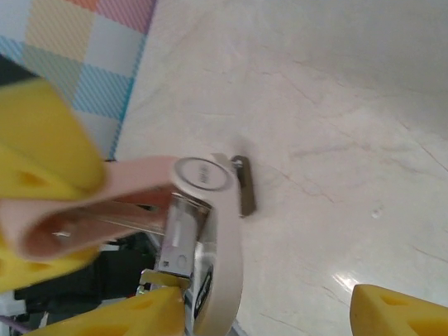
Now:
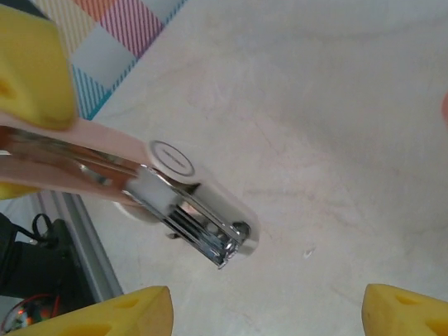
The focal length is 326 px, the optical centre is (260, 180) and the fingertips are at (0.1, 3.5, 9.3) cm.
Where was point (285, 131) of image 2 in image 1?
[317, 74]
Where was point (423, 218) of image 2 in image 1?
out of view
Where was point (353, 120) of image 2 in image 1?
[397, 40]
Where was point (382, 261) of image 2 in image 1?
out of view
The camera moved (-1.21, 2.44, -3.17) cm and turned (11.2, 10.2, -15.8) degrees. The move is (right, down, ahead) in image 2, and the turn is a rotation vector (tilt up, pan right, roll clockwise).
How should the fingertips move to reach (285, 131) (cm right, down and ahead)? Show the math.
Same point in image 1: (317, 74)
Lens distortion: small
With the camera's turn undone = (317, 74) rotated by (-11.2, -10.2, 15.8) degrees = (274, 152)
Shift in y = 152 - 131 = 21 px
Pixels from centre = 152 - 180 = -28 px
Depth = (focal length * move down - pixels from centre * move ahead) / shift = (326 * 2.44 - (-28) * (-3.17)) / 21 = (795.44 - 88.76) / 21 = 706.68 / 21 = 33.7 cm
Right of the camera = (x - centre x) * depth / focal length = (285 - 260) * 33.7 / 326 = 2.6 cm
Down from the camera = (y - centre y) * depth / focal length = (131 - 180) * 33.7 / 326 = -5.1 cm
Offset = (right, down, depth) - fingertips = (2.6, -5.1, 33.7) - (0.1, 3.5, 9.3) = (2.5, -8.6, 24.4) cm
If I closed now, would that point be between the fingertips? no
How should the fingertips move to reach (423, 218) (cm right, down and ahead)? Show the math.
Same point in image 1: out of view, so can't triangulate
Depth: about 22.2 cm
Right of the camera = (x - centre x) * depth / focal length = (423 - 260) * 22.2 / 326 = 11.1 cm
Down from the camera = (y - centre y) * depth / focal length = (218 - 180) * 22.2 / 326 = 2.6 cm
Offset = (right, down, depth) - fingertips = (11.1, 2.6, 22.2) - (0.1, 3.5, 9.3) = (11.0, -0.9, 12.9) cm
If I closed now, would that point be between the fingertips? no
